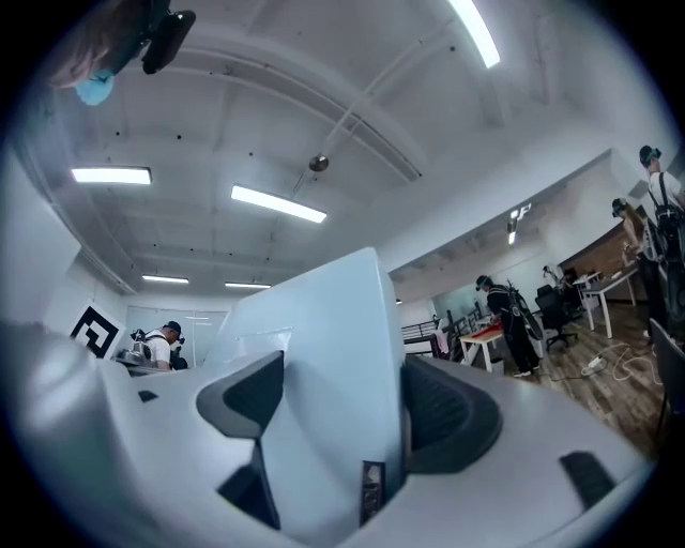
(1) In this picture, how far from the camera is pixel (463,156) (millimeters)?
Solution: ~1804 mm
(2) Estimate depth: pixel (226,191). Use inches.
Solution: ~88.5 in
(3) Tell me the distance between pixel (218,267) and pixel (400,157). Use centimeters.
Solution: ~577.5 cm
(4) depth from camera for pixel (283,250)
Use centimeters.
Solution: ~444.3 cm
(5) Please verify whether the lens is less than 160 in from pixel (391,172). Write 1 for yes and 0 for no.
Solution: 1
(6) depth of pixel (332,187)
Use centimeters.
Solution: ~270.5 cm
